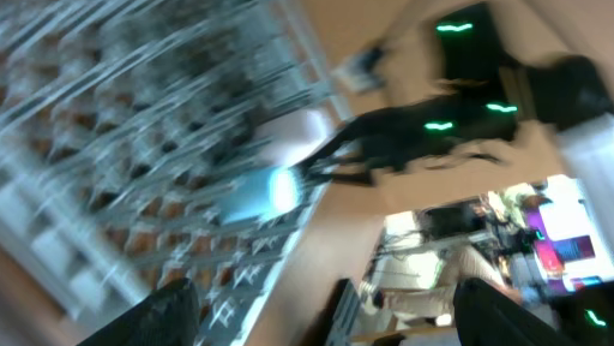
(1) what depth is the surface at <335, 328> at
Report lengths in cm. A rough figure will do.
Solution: ~65 centimeters.
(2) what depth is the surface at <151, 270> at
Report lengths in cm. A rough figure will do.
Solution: ~41 centimeters.
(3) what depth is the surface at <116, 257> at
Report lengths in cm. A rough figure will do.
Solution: ~39 centimeters.
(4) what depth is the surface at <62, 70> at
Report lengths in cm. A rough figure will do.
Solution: ~38 centimeters.
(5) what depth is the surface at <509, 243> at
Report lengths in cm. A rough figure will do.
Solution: ~226 centimeters.
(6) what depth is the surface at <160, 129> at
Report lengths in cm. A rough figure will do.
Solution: ~46 centimeters.
